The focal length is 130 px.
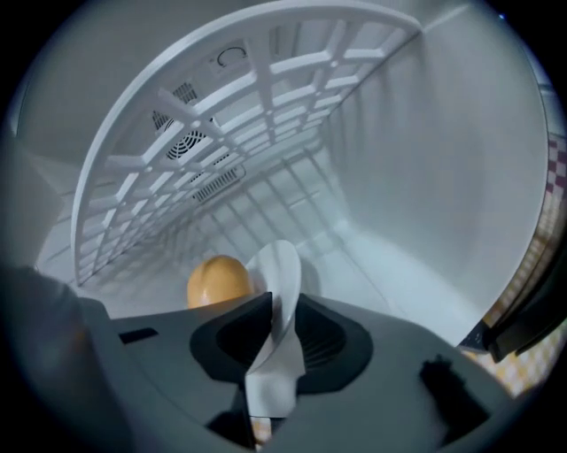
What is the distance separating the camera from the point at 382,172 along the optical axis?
10.0 cm

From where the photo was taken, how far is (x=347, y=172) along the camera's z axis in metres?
0.154

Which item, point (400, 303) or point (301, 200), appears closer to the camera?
point (400, 303)

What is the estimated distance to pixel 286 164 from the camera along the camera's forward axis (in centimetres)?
18.1

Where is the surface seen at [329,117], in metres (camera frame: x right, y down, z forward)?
(0.049, -0.121, 0.121)

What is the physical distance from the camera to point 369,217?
0.508 feet

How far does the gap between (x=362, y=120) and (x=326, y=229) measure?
0.524 ft

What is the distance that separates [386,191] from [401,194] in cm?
1.8

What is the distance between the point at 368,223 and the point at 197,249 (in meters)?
0.281

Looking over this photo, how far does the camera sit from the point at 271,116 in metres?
0.080

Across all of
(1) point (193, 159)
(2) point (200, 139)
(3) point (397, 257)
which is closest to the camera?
(1) point (193, 159)

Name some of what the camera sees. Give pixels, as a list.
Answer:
- bun [216,280]

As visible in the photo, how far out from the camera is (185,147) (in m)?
0.151

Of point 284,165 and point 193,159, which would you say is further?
point 284,165

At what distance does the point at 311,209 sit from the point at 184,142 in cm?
21.5

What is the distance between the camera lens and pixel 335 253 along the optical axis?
0.178 m

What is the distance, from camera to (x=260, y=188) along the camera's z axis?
19.0cm

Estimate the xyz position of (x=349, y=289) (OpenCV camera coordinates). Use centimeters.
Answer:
(6.6, 6.6, 12.2)
